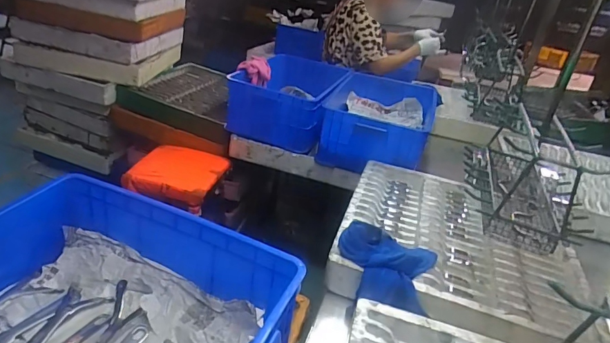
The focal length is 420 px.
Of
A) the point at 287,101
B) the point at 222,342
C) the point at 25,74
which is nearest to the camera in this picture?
the point at 222,342

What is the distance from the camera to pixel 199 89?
1.86m

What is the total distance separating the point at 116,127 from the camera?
5.495ft

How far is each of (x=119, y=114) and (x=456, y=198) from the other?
50.84 inches

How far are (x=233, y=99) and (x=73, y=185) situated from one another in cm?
77.3

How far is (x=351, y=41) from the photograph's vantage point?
5.873 ft

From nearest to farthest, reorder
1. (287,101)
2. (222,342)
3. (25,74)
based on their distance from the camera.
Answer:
1. (222,342)
2. (287,101)
3. (25,74)

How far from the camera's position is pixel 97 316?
0.71m

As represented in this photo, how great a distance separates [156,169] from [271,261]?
2.992 ft

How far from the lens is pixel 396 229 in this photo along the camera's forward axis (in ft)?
3.53

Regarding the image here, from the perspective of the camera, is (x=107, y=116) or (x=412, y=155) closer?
(x=412, y=155)

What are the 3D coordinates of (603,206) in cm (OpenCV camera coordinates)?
(89.2, 10.1, 132.0)

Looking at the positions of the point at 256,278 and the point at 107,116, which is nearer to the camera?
the point at 256,278

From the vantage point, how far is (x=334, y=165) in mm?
1455

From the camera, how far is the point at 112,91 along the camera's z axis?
1602 mm

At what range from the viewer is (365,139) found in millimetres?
1335

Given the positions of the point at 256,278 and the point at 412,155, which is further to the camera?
the point at 412,155

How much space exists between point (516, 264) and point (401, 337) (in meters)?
0.38

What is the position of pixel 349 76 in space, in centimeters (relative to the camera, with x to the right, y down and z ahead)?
(17.7, -38.0, 165.2)

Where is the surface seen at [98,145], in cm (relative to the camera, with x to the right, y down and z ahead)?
(-89.2, -11.4, 174.0)

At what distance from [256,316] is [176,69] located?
1.52 metres

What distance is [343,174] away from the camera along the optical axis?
1.40 m

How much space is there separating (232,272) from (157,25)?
1.33m
